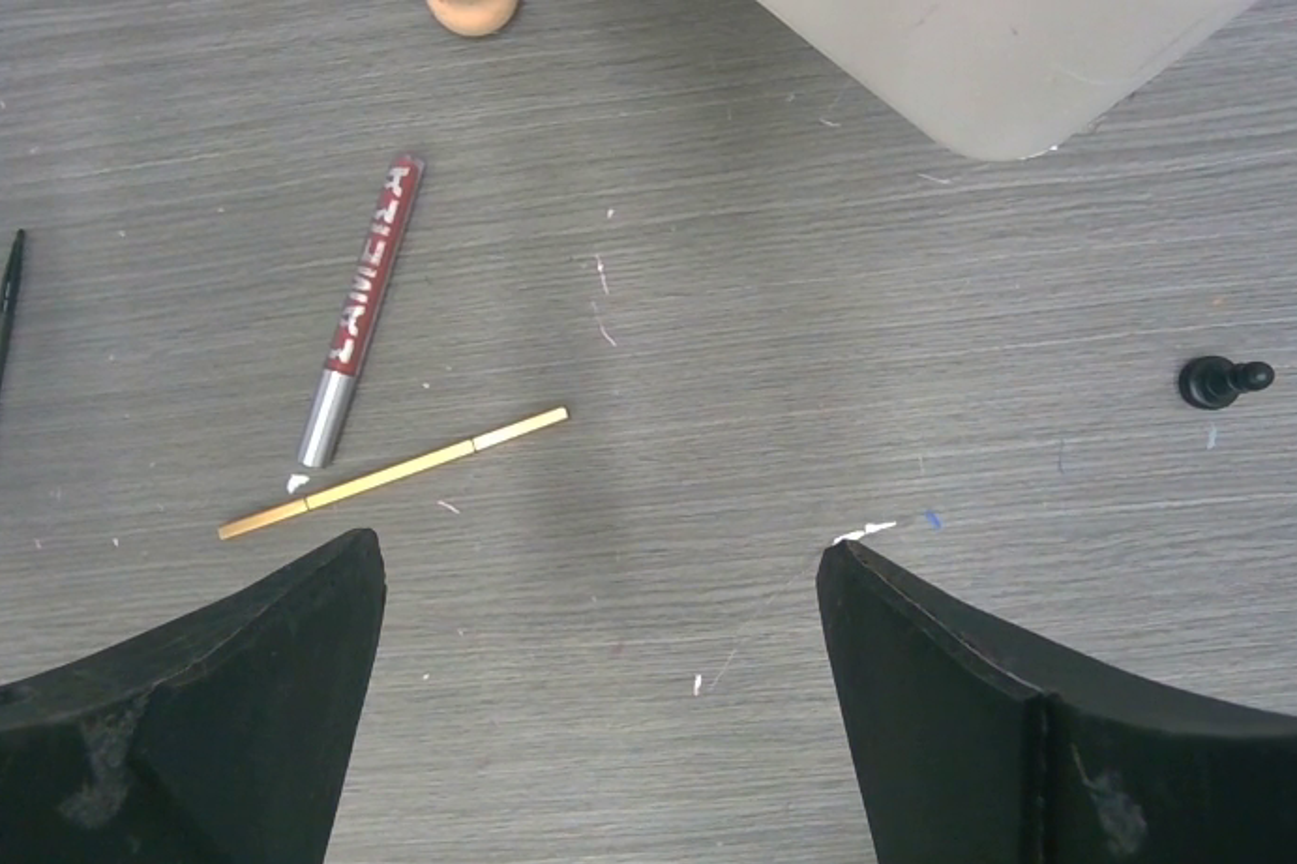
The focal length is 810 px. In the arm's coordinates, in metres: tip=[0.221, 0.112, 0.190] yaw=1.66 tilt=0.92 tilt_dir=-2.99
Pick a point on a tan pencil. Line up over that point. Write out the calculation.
Tan pencil: pixel (467, 448)
Where the gripper would land: (641, 525)
Gap right in the image ~ -0.070 m
Gap up in the image ~ 0.031 m
Image right, in the arm's axes = (cos(yaw), sin(yaw)) = (cos(1.66), sin(1.66)) = (-0.089, 0.996)
Image up, in the arm's axes = (-sin(yaw), cos(yaw)) = (-0.996, -0.089)
Move = gap right * image right + gap up * image up = -0.070 * (-0.089, 0.996) + 0.031 * (-0.996, -0.089) = (-0.025, -0.072) m
Target = tip + move = (0.221, 0.112) + (-0.025, -0.072) = (0.196, 0.040) m
Length of the move = sqrt((-0.025)**2 + (-0.072)**2) = 0.076 m
Lined up to begin with (within 0.02 m)? 0.076 >= 0.02, so no
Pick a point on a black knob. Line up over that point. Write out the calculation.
Black knob: pixel (1211, 379)
Where the gripper would land: (641, 525)
Gap right in the image ~ 0.220 m
Gap up in the image ~ 0.057 m
Image right, in the arm's axes = (cos(yaw), sin(yaw)) = (cos(1.66), sin(1.66)) = (-0.089, 0.996)
Image up, in the arm's axes = (-sin(yaw), cos(yaw)) = (-0.996, -0.089)
Move = gap right * image right + gap up * image up = 0.220 * (-0.089, 0.996) + 0.057 * (-0.996, -0.089) = (-0.076, 0.214) m
Target = tip + move = (0.221, 0.112) + (-0.076, 0.214) = (0.145, 0.326) m
Length of the move = sqrt((-0.076)**2 + 0.214**2) = 0.227 m
Lined up to begin with (within 0.02 m)? 0.227 >= 0.02, so no
